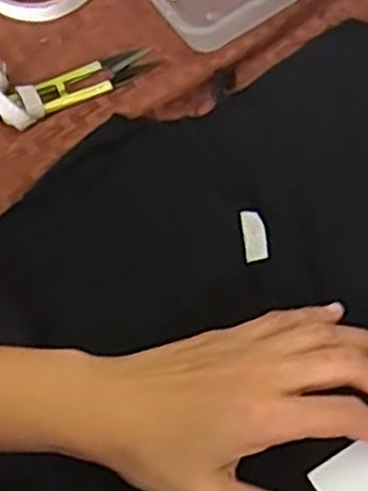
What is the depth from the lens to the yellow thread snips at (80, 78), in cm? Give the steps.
Edges: (16, 102), (152, 60)
Physical size across the line of sight: about 8.8 cm
Size in the image = sqrt((152 - 16)^2 + (102 - 60)^2) = 142 px
Focal length: about 770 px
Depth = focal length * physical size / size in the image = 770 * 8.8 / 142 = 47.7 cm
